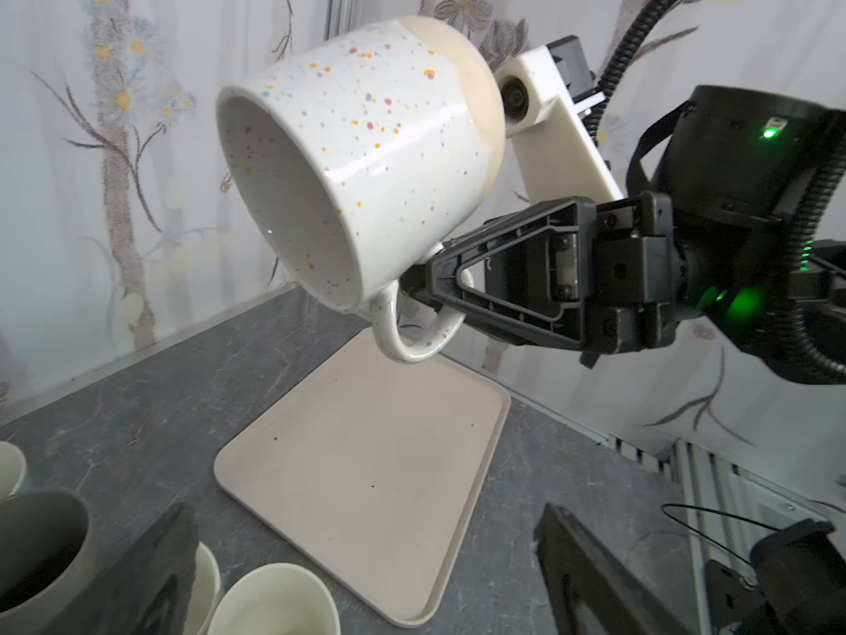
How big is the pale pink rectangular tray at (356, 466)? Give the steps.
Physical size ≈ 27.3 cm
Opposite edges: (296, 386), (468, 522)
Size in the image = √((468 - 296)² + (522 - 386)²) = 219 px
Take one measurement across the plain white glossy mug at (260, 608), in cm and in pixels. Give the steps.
Physical size ≈ 7.7 cm
Opposite edges: (216, 608), (335, 608)
Size in the image = 335 - 216 = 119 px
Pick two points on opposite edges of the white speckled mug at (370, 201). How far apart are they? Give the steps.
Physical size ≈ 10.8 cm
Opposite edges: (271, 247), (504, 142)
Size in the image = √((504 - 271)² + (247 - 142)²) = 256 px
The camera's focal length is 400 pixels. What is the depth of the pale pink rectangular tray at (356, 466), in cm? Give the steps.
Depth = focal length × physical size / size in the image = 400 × 27.3 / 219 = 49.9 cm
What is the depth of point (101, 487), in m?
0.41
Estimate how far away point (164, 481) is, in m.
0.42
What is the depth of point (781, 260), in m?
0.20
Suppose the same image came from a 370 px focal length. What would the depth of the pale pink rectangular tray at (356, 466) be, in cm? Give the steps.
Depth = focal length × physical size / size in the image = 370 × 27.3 / 219 = 46.1 cm
